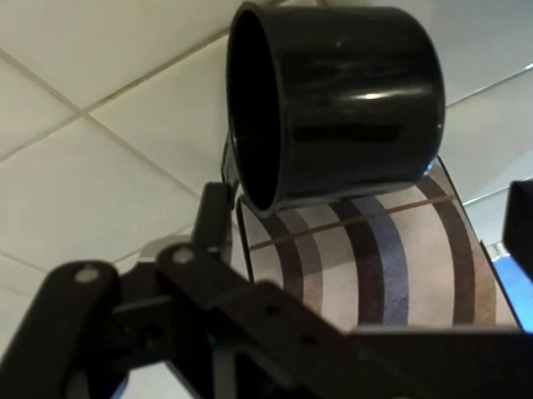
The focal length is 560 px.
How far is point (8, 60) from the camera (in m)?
0.216
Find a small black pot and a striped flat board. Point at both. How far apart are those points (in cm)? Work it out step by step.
Small black pot: pixel (346, 101), depth ≈ 17.3 cm
Striped flat board: pixel (376, 254), depth ≈ 27.4 cm
Difference in the image plane ≈ 7.5 cm
Depth difference = 27.4 - 17.3 = 10.1 cm
Distance = sqrt(difference in the image plane^2 + depth difference^2) = sqrt(7.5^2 + 10.1^2) = 12.6 cm
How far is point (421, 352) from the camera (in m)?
0.091
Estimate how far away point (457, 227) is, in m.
0.273
